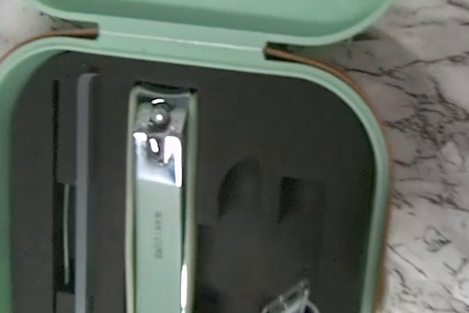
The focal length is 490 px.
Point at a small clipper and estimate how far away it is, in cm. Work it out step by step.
Location: (158, 109)
Opposite edges: (126, 240), (193, 241)
Size in pixels = √((193 − 126)² + (241 − 240)²) = 67 px
Physical size ≈ 1.8 cm
Depth = focal length × physical size / size in pixels = 490 × 1.8 / 67 = 13.2 cm
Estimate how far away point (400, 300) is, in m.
0.140
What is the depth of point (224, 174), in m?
0.127
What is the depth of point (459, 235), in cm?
13.6
